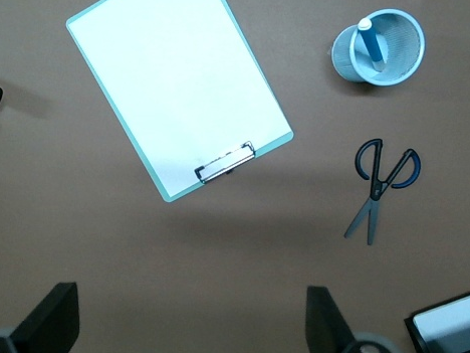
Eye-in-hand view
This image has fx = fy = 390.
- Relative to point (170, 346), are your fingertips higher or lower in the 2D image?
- The fingertips are higher in the 2D image.
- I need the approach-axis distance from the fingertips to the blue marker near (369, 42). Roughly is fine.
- 13 inches along the approach axis.
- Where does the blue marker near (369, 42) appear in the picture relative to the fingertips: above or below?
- In the picture, the blue marker near (369, 42) is above the fingertips.
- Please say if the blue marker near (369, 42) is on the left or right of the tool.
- Right, as far as I can tell.
